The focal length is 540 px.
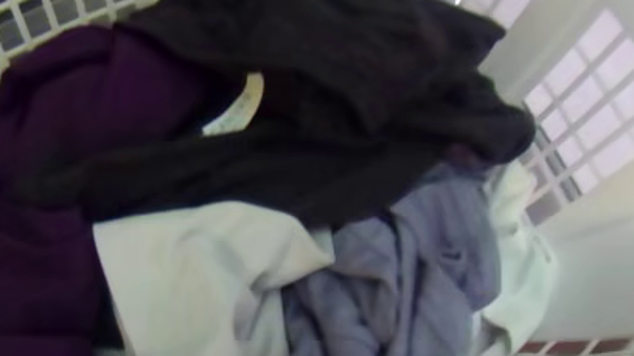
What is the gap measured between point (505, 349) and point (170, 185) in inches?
8.67

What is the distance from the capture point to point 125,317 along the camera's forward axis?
0.193 m

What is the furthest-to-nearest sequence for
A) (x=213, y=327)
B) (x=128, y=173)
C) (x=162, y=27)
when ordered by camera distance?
(x=162, y=27) > (x=128, y=173) > (x=213, y=327)

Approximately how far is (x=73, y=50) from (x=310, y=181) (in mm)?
145

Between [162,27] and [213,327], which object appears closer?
[213,327]

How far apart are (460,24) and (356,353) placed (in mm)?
188

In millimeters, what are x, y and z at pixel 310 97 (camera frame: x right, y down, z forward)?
(-2, -36, 238)

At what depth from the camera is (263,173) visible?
240 mm

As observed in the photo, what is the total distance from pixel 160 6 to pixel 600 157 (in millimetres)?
281

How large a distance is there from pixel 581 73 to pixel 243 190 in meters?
0.230

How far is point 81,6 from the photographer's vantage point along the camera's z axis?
0.328 m

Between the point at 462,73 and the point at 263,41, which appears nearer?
the point at 263,41

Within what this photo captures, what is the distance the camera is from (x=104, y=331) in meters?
0.213

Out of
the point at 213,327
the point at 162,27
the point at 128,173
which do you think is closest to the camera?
the point at 213,327

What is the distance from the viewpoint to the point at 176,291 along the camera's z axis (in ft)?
0.661

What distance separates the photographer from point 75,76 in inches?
9.99

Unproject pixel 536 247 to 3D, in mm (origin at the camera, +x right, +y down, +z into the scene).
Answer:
(157, 43, 355)

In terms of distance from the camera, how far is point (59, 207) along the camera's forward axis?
0.722 feet

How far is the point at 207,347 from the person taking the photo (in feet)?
0.642

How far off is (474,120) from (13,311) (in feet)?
0.806

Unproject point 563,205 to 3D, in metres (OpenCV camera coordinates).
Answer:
(0.174, 0.013, 0.350)

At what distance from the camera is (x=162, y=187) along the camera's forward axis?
0.230 metres
